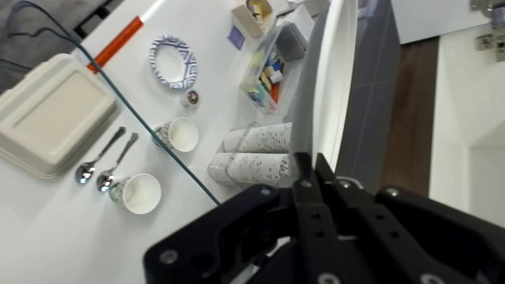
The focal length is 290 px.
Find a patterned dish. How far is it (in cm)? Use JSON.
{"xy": [189, 65], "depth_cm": 87.0}
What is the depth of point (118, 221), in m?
0.706
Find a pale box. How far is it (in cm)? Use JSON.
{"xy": [59, 114], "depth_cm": 56.0}
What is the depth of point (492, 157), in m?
0.590
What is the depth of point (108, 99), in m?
0.631
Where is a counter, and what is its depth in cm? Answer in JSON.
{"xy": [59, 236], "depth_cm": 61.3}
